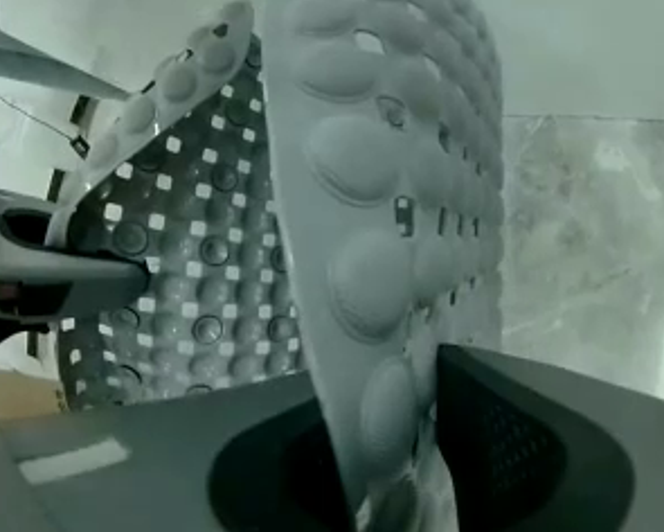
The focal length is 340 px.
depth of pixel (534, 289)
345 mm
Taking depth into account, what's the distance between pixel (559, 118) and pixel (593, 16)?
164 mm
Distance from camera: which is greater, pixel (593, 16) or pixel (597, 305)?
pixel (597, 305)
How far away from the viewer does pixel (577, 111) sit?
293 mm
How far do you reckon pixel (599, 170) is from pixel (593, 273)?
119 mm
